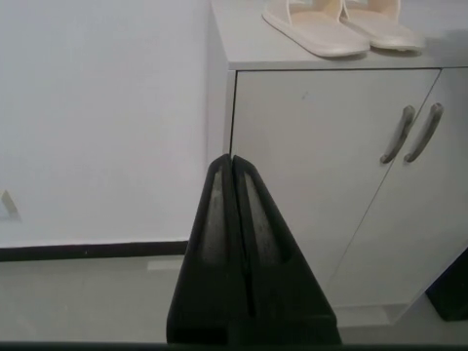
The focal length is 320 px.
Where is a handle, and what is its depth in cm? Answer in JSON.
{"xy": [437, 108], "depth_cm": 43.1}
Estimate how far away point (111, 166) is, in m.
0.836
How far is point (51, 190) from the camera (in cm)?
87.5
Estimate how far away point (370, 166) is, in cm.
50.2
